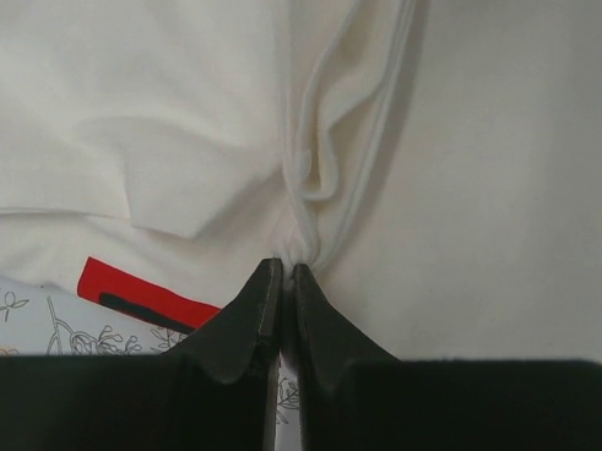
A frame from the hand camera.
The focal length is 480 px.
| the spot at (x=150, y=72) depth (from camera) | 18 cm. |
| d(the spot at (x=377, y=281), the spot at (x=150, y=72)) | 12 cm. |
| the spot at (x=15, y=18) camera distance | 20 cm. |
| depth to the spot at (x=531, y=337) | 16 cm. |
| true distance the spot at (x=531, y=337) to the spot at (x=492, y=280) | 2 cm. |
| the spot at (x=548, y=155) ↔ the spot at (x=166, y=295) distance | 14 cm. |
